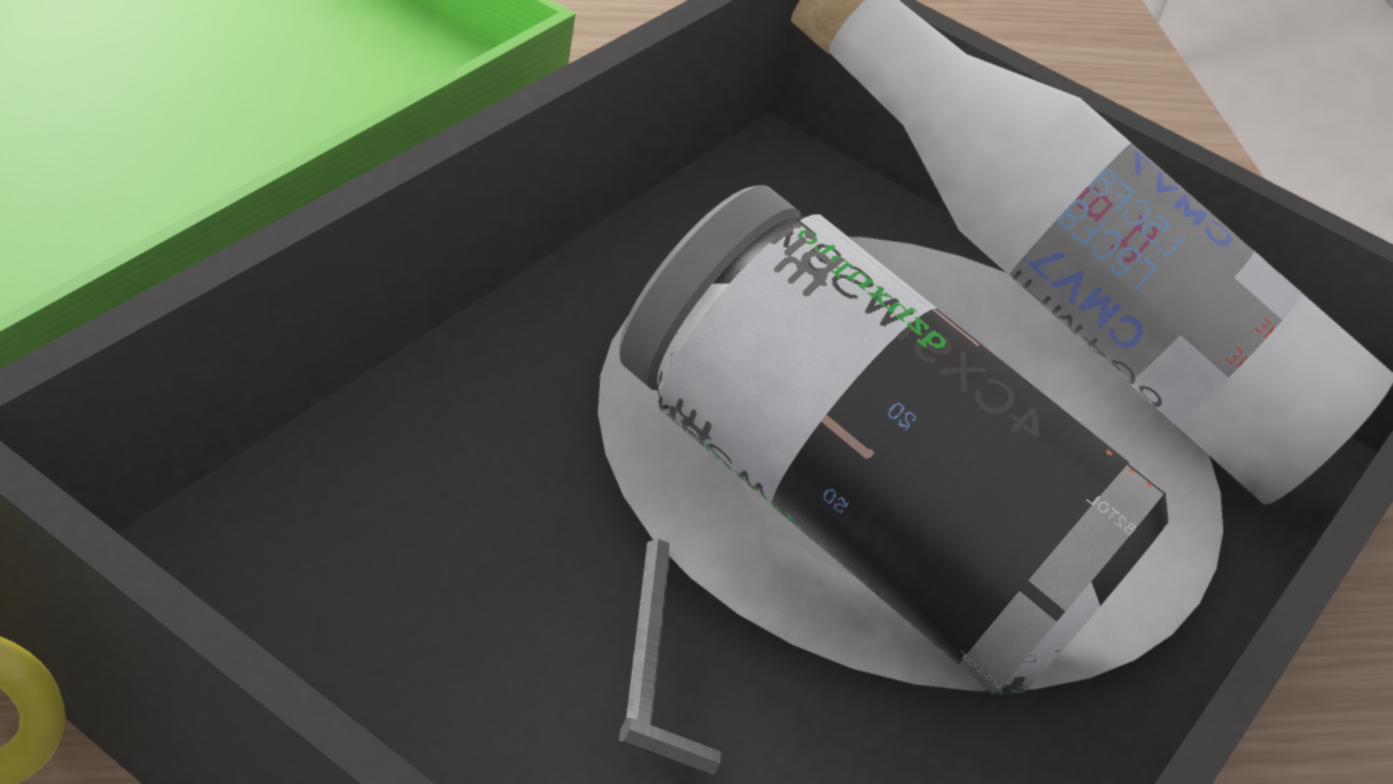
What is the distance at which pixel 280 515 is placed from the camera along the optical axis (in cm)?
52.3

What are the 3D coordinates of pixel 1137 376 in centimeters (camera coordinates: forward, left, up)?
(58.1, -14.7, 0.5)

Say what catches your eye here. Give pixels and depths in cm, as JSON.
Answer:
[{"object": "bottle", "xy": [1116, 251], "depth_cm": 56.5}, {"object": "hex key", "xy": [646, 676], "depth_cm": 47.9}]

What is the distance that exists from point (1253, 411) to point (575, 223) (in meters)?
0.247

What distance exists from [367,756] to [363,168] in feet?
0.984

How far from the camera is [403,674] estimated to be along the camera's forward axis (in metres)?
0.488

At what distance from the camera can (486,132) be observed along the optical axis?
56.1 cm

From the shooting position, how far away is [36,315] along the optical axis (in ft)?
1.719

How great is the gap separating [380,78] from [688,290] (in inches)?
10.59

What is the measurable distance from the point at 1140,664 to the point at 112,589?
30.6 cm

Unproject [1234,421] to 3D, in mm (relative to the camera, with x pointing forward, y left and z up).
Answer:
(565, -174, -10)

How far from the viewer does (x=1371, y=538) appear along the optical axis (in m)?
0.605

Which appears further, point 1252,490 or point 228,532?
point 1252,490

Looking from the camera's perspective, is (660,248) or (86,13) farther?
(86,13)

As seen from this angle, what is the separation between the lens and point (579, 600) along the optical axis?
519mm

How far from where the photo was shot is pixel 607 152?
2.074 feet

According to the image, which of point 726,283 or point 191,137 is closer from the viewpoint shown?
point 726,283

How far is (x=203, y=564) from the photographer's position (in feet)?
1.655
